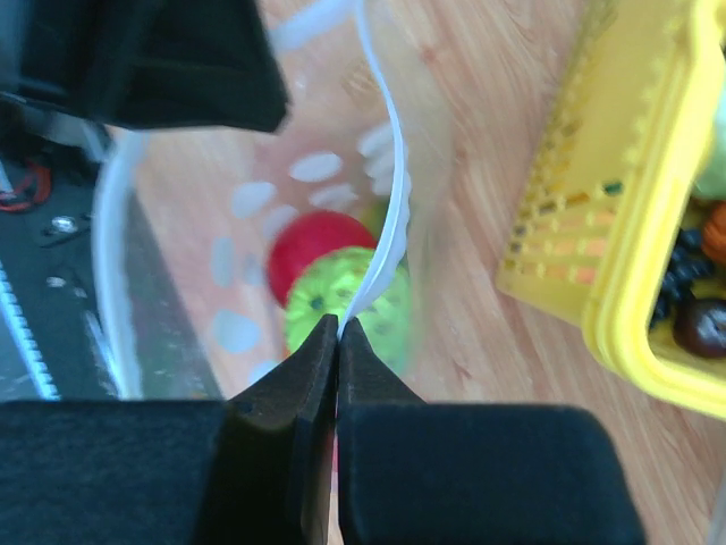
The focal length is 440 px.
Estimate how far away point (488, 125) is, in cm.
39.8
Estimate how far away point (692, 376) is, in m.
0.157
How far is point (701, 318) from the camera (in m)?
0.337
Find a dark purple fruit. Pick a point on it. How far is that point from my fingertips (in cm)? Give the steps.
Where the fingertips would meet: at (340, 327), depth: about 14.9 cm
Dark purple fruit: at (699, 326), depth: about 33.6 cm
Ahead = object depth - fingertip depth = 33.6 - 14.9 = 18.7 cm
Right of the fingertips: about 26.8 cm
Down from the fingertips: about 2.4 cm
Total distance = sqrt(ahead^2 + right^2 + down^2) = sqrt(18.7^2 + 26.8^2 + 2.4^2) = 32.8 cm
